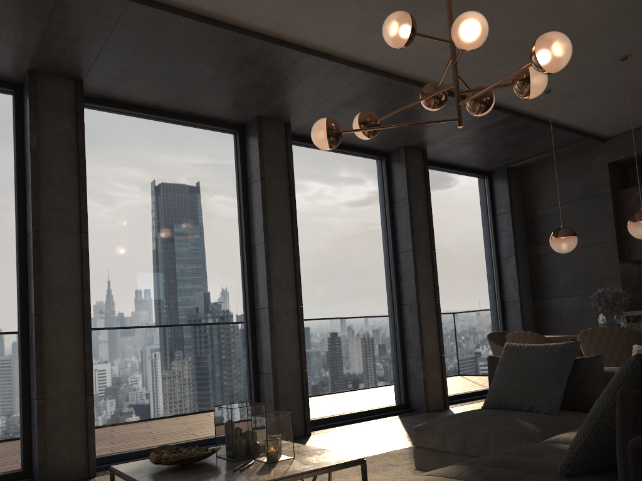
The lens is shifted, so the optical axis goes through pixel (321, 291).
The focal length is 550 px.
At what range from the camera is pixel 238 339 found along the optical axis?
5154 millimetres

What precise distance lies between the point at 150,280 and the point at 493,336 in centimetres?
336

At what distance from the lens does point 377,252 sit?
6.30 metres

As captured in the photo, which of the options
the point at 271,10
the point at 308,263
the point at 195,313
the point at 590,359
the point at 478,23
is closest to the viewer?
the point at 478,23

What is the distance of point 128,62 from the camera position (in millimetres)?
4074

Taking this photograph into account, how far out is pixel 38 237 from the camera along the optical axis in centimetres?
398

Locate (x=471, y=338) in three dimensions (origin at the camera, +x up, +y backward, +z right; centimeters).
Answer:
(-61, -710, 193)

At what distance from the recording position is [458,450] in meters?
3.04

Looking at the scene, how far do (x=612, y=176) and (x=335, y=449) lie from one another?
489 centimetres

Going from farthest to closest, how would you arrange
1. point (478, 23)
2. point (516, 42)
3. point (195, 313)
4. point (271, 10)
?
point (195, 313)
point (516, 42)
point (271, 10)
point (478, 23)

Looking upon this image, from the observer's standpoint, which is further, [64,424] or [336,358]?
[336,358]

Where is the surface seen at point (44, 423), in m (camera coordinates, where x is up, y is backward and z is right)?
(-0.92, -3.87, -1.94)

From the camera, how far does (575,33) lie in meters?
4.19

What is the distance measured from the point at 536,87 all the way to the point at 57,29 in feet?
9.87

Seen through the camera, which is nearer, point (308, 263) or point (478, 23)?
point (478, 23)

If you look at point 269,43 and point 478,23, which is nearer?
point 478,23

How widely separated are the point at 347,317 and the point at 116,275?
244 centimetres

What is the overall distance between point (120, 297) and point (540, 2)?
3.81m

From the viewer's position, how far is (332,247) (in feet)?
19.4

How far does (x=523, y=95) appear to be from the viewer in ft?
10.2

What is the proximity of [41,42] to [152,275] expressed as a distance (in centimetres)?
190

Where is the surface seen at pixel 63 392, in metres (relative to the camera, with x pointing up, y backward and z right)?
(-0.73, -3.99, -1.86)

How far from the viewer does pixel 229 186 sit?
528 centimetres
